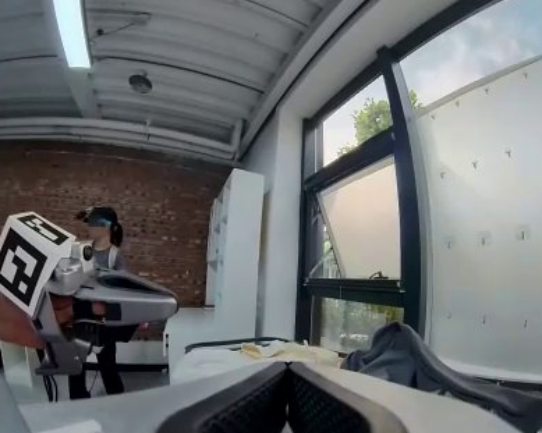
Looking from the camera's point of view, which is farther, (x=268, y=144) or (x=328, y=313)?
(x=268, y=144)

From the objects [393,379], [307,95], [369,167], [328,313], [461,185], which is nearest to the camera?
[393,379]

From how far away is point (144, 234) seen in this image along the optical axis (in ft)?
7.10

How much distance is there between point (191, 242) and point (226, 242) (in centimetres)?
112.8

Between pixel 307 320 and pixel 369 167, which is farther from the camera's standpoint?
pixel 307 320

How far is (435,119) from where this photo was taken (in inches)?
34.19

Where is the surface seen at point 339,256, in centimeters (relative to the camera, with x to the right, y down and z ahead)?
(53.5, 30.7, 157.1)

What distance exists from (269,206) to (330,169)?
536 mm

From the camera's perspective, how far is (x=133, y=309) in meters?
0.18

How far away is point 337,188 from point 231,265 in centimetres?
96.0

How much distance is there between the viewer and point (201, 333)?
118.6 centimetres

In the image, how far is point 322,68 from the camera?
1403 millimetres

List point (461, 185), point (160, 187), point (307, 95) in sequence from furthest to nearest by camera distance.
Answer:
1. point (160, 187)
2. point (307, 95)
3. point (461, 185)

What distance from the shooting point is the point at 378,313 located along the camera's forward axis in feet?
3.28

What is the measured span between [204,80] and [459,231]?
2293 mm

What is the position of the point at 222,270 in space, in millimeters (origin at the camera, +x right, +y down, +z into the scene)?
(-336, 360, 1387)

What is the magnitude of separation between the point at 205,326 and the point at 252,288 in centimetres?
43.2

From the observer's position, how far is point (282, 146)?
1.78 metres

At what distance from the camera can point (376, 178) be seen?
1.24 m

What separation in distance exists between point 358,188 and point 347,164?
18.3 centimetres

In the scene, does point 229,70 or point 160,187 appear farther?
point 160,187

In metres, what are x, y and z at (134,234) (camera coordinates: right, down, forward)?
(-1.485, 0.145, 2.117)

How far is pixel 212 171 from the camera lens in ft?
8.72
